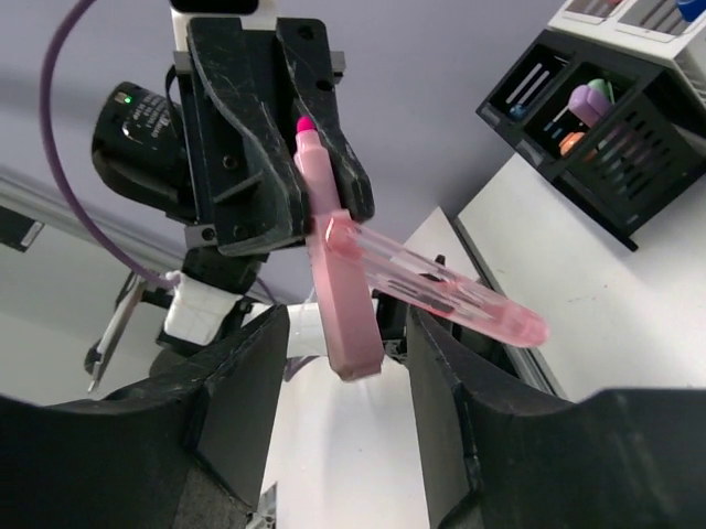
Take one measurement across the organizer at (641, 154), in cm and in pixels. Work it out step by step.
Real size ≈ 20.8 cm
Edge pixels: (525, 53), (683, 189)
Size in pixels = √((683 - 525)² + (189 - 53)²) = 208 px
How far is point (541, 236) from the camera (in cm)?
50.5
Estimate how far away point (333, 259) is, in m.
0.120
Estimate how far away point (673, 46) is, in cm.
30.2
